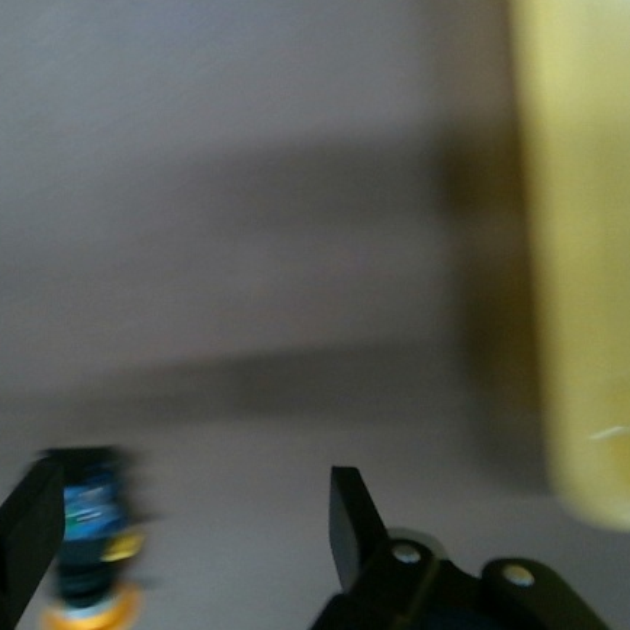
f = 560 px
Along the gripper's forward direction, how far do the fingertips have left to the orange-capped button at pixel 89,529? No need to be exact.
About 2in, forward only.
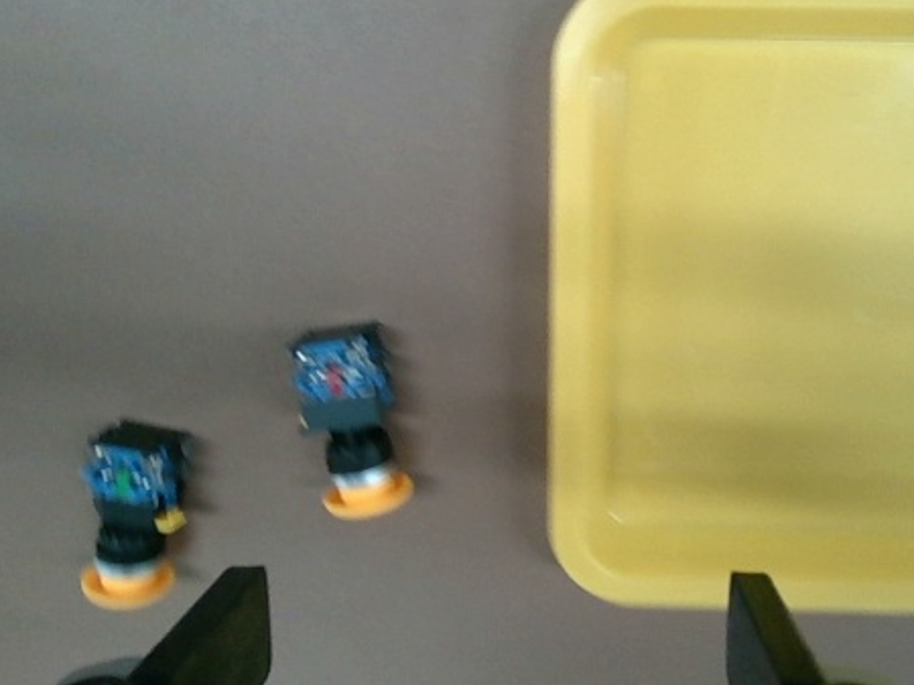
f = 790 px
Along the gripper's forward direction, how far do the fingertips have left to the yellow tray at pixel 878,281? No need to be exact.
About 7in, forward only.
